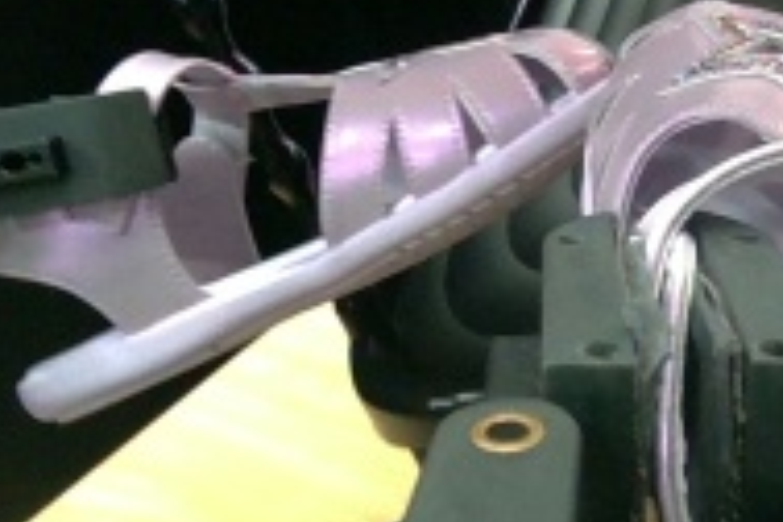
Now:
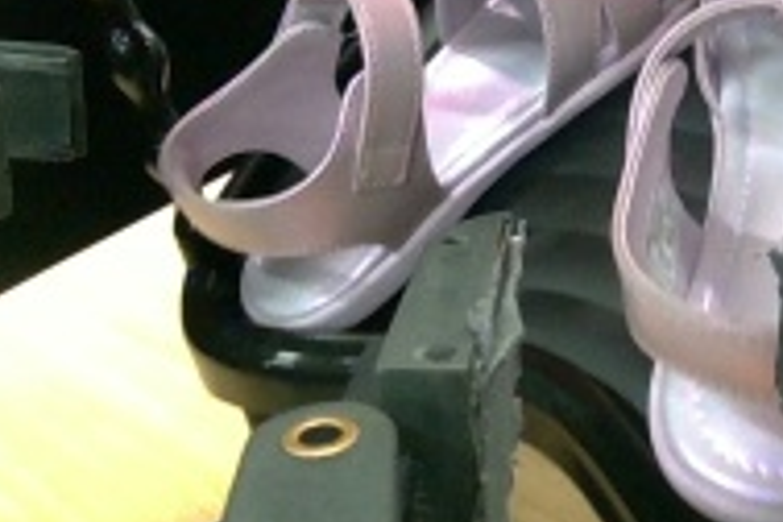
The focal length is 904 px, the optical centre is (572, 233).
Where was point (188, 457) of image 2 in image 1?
[370, 511]
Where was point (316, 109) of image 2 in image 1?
hidden
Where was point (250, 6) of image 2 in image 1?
hidden
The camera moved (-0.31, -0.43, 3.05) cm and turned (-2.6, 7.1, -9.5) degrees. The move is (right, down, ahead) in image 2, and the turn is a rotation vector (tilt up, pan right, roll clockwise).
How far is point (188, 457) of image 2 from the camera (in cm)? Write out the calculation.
Match in image 1: (370, 511)
Lens distortion: small
With the camera's turn undone = (370, 511) rotated by (2.6, -7.1, 9.5) degrees = (210, 429)
Parallax in y = 429 − 457 = -28 px
Pixels from centre = 429 − 233 = 196 px
Depth = (focal length × move down − pixels from centre × move ahead) / parallax = (904 × (-0.43) − 196 × 3.05) / (-28) = (-388.72 − 597.8) / (-28) = -986.52 / (-28) = 35.2 cm
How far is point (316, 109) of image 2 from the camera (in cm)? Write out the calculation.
Match in image 1: hidden, so can't triangulate
Depth ≈ 25.4 cm
